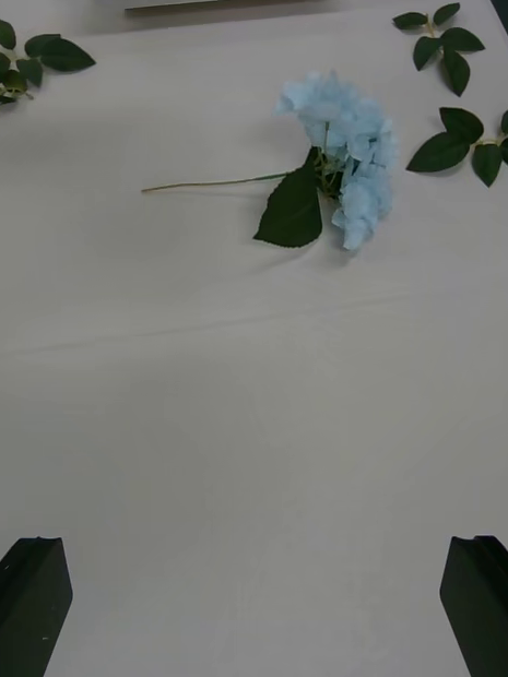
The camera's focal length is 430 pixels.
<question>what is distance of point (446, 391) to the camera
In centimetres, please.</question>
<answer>41.5 centimetres.</answer>
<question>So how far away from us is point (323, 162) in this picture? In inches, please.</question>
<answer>19.2 inches.</answer>
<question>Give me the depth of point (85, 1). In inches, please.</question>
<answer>25.2 inches.</answer>
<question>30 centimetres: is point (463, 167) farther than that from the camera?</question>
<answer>Yes.</answer>
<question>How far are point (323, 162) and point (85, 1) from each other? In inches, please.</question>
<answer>19.0 inches.</answer>
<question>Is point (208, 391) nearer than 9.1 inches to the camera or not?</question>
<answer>No.</answer>
